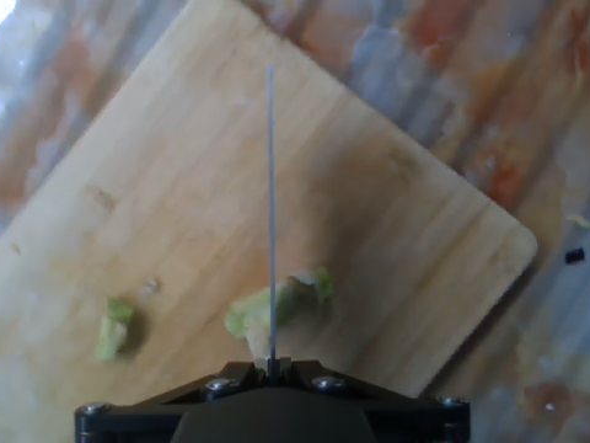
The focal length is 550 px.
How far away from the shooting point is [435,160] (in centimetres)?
30.7

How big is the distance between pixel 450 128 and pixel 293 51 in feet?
0.332

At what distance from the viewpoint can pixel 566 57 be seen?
1.058ft

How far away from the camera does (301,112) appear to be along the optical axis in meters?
0.304

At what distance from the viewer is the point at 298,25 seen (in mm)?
319

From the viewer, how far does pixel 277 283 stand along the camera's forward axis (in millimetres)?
307

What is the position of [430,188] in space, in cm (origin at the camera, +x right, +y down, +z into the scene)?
(7.5, -1.8, 30.8)

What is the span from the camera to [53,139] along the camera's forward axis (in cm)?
31.9

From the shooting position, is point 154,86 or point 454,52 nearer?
point 154,86

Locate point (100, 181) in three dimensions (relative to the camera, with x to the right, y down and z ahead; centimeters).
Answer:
(-10.7, -2.2, 30.3)

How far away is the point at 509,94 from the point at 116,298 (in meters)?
0.251

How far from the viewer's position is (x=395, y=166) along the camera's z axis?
307mm

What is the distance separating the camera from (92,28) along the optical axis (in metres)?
0.316

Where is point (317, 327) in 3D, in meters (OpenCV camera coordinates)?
(0.013, 0.059, 0.310)

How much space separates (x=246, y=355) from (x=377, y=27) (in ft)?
0.657

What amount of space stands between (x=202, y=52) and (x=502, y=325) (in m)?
0.231

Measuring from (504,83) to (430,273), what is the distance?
0.118 meters

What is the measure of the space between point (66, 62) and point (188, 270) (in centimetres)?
13.9

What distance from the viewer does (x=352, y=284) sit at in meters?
0.309
